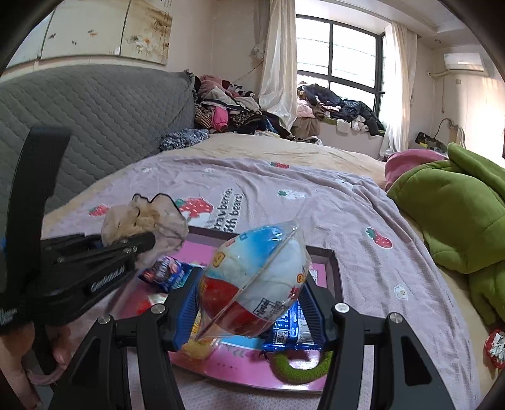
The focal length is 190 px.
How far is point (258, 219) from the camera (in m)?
0.41
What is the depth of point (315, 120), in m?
2.12
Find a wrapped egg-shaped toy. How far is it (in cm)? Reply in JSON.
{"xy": [256, 281], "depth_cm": 7.3}
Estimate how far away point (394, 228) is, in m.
0.39
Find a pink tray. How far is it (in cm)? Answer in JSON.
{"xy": [331, 262], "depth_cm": 29.2}
